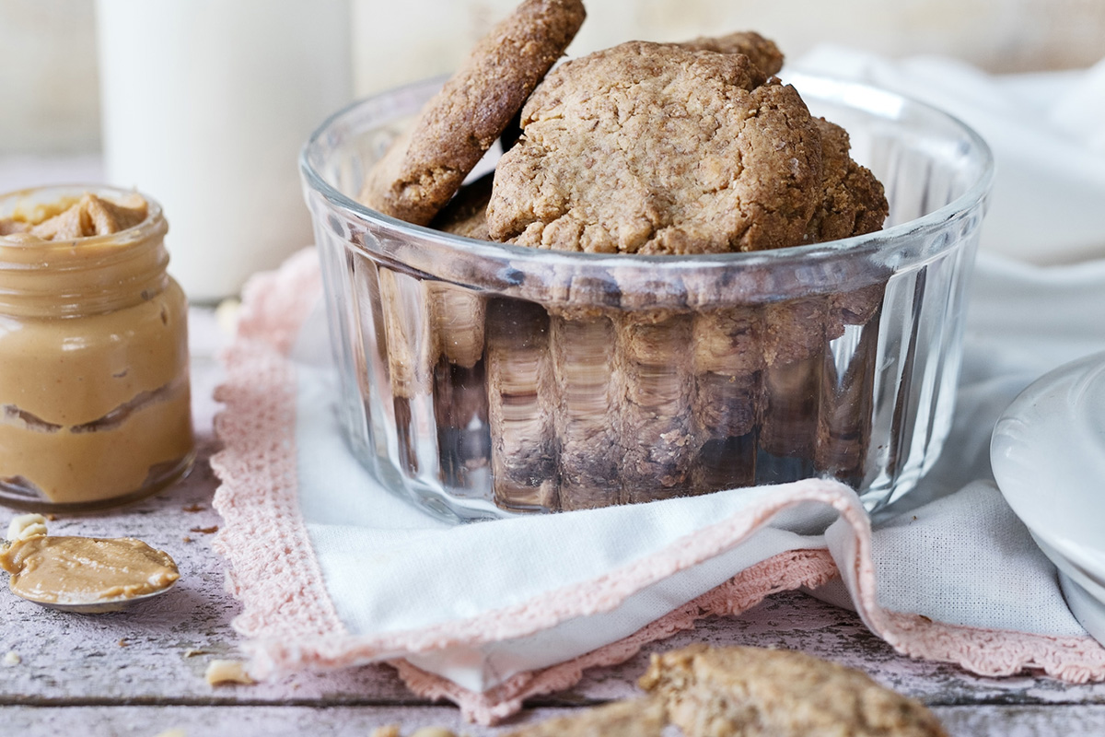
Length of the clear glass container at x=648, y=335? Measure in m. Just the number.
0.145

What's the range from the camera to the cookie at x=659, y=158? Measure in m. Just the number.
0.385

